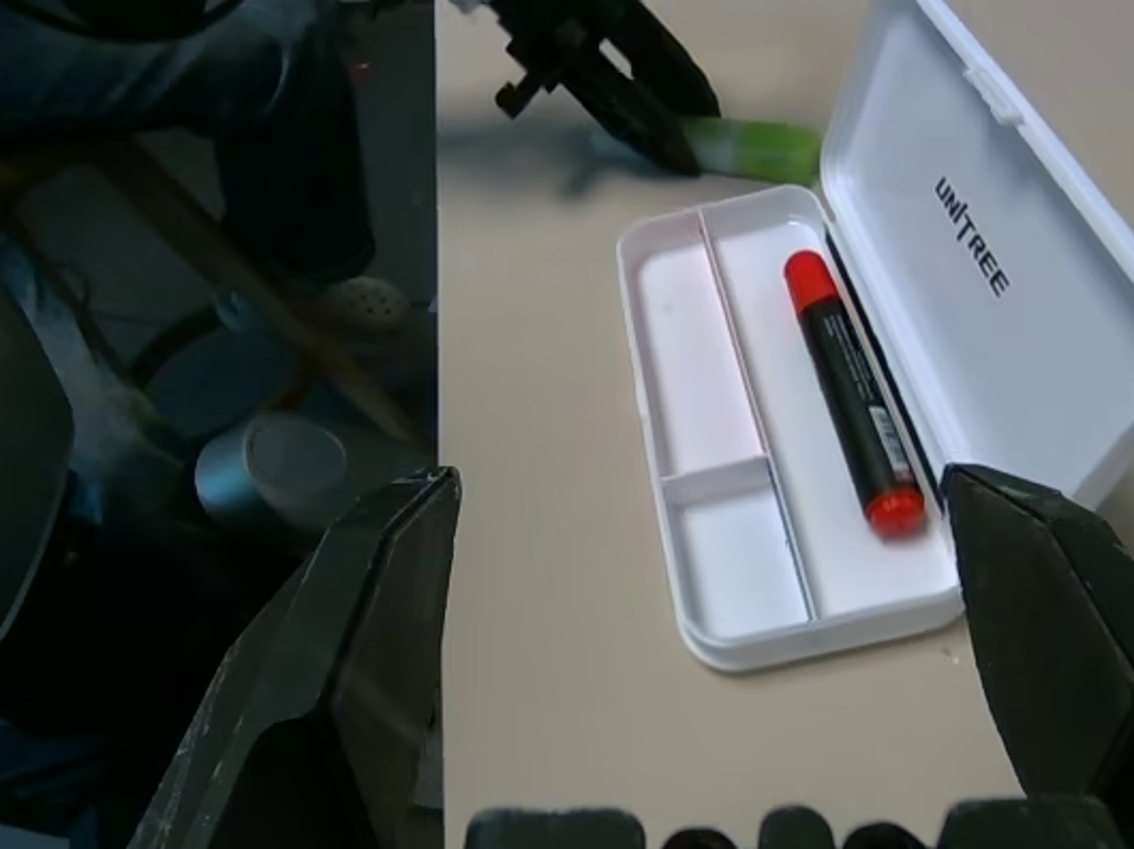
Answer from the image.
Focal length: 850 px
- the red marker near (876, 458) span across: 0.018 metres
